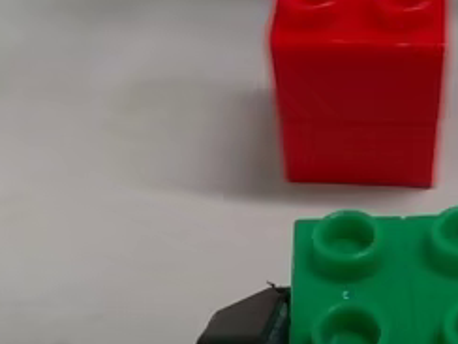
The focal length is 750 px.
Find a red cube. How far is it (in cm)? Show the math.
Location: (357, 32)
Endpoints: (271, 55), (443, 55)
Size in the image = 443 - 271 = 172 px
True size ≈ 2.9 cm
Distance = focal length × true size / size in the image = 750 × 2.9 / 172 = 12.6 cm
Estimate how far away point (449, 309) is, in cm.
8.7
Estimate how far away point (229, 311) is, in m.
0.090
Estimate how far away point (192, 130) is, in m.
0.161
